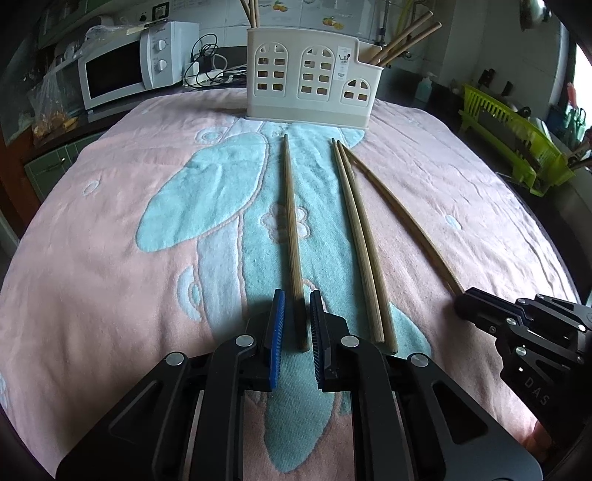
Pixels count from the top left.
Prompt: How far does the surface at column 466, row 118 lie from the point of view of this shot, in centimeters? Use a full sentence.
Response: The surface at column 466, row 118 lies at roughly 57.2 cm from the camera.

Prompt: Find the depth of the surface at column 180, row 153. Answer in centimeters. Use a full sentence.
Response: From the lens, the surface at column 180, row 153 is about 22.2 cm away.

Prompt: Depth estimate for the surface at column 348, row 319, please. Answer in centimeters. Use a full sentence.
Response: The estimated depth of the surface at column 348, row 319 from the camera is 12.5 cm.

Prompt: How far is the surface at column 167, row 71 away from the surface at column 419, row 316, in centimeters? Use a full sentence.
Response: Going straight from the surface at column 167, row 71 to the surface at column 419, row 316 covers 85.3 cm.

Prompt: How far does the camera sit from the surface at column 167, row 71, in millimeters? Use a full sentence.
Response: The camera sees the surface at column 167, row 71 at a depth of 491 mm.

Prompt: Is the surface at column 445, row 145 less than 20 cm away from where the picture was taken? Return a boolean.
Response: False

